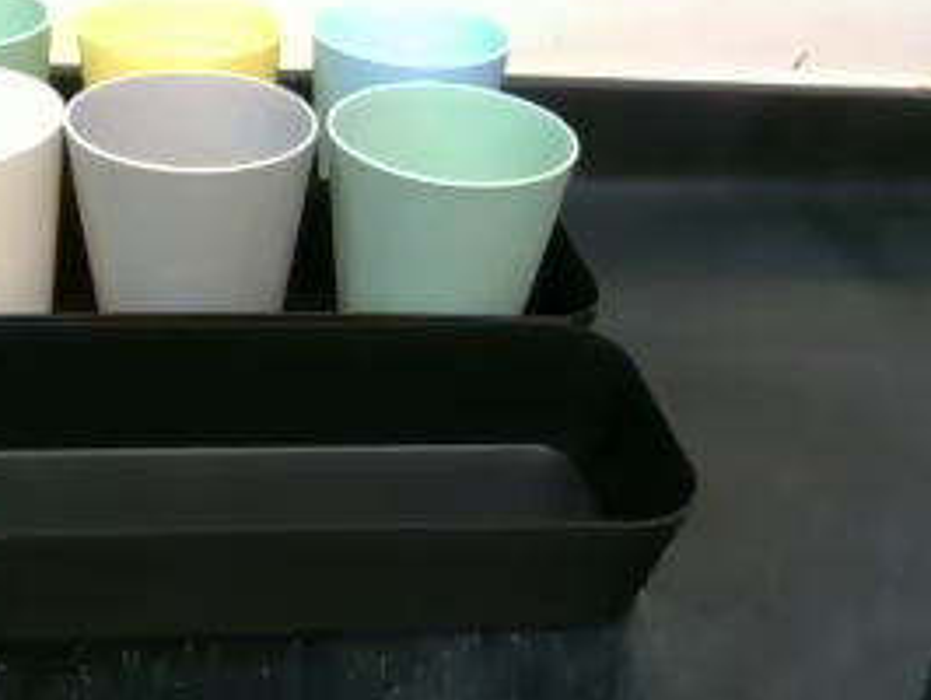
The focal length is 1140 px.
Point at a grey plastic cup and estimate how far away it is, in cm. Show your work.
Pixel: (194, 190)
Opposite edges: (78, 194), (306, 194)
Size in pixels = 306 - 78 = 228 px
Actual size ~ 6.7 cm
Depth = focal length * actual size / size in pixels = 1140 * 6.7 / 228 = 33.5 cm
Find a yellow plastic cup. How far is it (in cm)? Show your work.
Pixel: (176, 40)
Opposite edges: (78, 35), (281, 35)
Size in pixels = 281 - 78 = 203 px
Actual size ~ 7.3 cm
Depth = focal length * actual size / size in pixels = 1140 * 7.3 / 203 = 41.0 cm
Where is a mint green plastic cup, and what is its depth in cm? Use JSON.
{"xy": [453, 197], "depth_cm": 32.2}
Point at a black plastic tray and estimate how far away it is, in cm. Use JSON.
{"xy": [141, 572], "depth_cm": 26.1}
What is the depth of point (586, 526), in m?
0.262
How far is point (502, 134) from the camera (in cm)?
36.5
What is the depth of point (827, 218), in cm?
50.1
